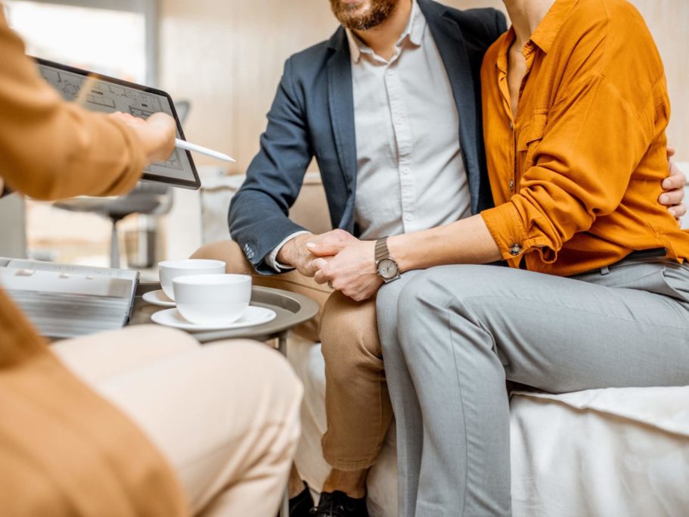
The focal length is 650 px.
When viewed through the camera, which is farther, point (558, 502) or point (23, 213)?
point (23, 213)

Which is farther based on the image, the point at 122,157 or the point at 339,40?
the point at 339,40

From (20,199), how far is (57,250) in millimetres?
1015

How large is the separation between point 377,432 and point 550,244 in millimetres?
445

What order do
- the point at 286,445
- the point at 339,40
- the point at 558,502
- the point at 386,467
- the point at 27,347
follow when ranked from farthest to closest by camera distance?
the point at 339,40
the point at 386,467
the point at 558,502
the point at 286,445
the point at 27,347

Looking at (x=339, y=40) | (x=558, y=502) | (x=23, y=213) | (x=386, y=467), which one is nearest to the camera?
(x=558, y=502)

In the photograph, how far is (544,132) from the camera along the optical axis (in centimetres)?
113

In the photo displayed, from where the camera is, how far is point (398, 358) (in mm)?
1043

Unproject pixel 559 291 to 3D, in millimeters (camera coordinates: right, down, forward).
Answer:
(324, 49, 988)

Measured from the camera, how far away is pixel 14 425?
1.28 feet

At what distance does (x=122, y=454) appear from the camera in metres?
0.40

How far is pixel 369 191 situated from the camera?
1517 mm

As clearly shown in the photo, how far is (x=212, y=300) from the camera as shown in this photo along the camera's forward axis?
2.72 feet

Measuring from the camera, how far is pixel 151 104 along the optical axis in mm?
1028

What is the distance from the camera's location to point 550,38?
1143mm

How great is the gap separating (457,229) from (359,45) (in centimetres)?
66

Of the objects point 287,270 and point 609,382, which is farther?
point 287,270

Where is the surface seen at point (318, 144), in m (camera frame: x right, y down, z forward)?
(-0.06, -0.27, 1.55)

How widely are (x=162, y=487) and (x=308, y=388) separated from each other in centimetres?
105

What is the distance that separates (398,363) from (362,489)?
35 centimetres

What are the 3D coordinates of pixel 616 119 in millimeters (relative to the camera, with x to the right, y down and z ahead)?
(422, -214, 1014)

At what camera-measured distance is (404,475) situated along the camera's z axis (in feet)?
3.39

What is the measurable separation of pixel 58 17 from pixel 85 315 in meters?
5.20
